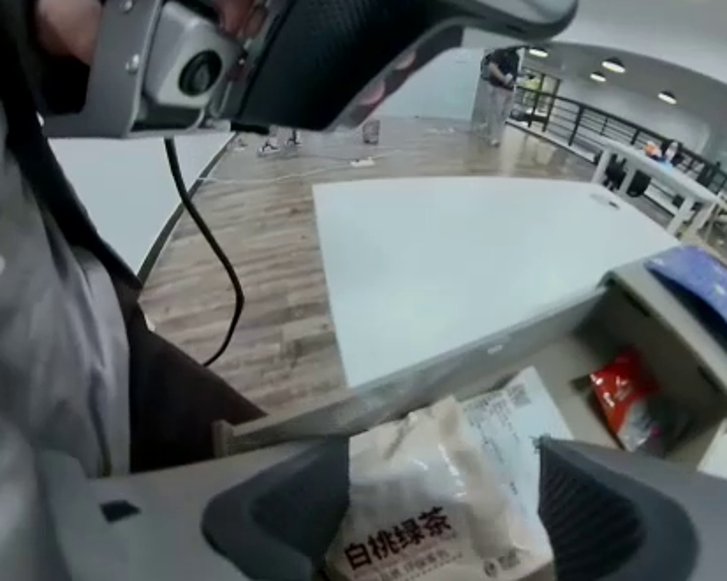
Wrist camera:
**Where along the depth axis is the spot at [484, 298], counting from the camera? I need it in mm. Roughly is fine. Digits only.**
194

**Please compute the straight-line distance between the spot at [279, 409] and the flat white packet at [520, 419]. I need it in mm. Roughly is fine. Digits only.**
949

**Guess how far the red packet at [625, 395] is from the lens. I need it in mm. Roughly is fine. Digits only.**
101

**Find the depth of the white tea packet at [430, 504]. I need it in mm. Roughly is fine. Digits only.**
101

**From the spot at [657, 287], how far is the white tea packet at [430, 504]? I need it in mm. Roughly is fine. Digits only.**
181

**From this vantage point, how far off is the flat white packet at [520, 419]? I need it in mm. Roughly is fine. Digits only.**
120

**Find the distance between the spot at [279, 409] and the camera. I need it in mm. Roughly is fine. Digits only.**
913

**Measure how much further back the spot at [259, 379] is relative to the spot at [657, 287]. I need it in mm. Roughly is fine. Digits only.**
909

